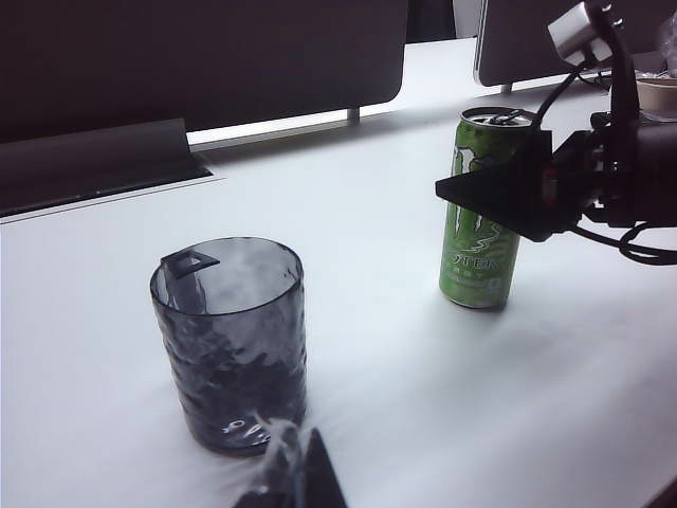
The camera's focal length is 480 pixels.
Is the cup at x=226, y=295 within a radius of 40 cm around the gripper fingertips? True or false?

True

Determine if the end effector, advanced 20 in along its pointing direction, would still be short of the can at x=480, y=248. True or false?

False

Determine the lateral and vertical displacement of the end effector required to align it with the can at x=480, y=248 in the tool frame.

0.103 m to the right / 0.084 m down

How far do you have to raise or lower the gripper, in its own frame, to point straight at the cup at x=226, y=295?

0.084 m down

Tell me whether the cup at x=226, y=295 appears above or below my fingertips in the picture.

Above

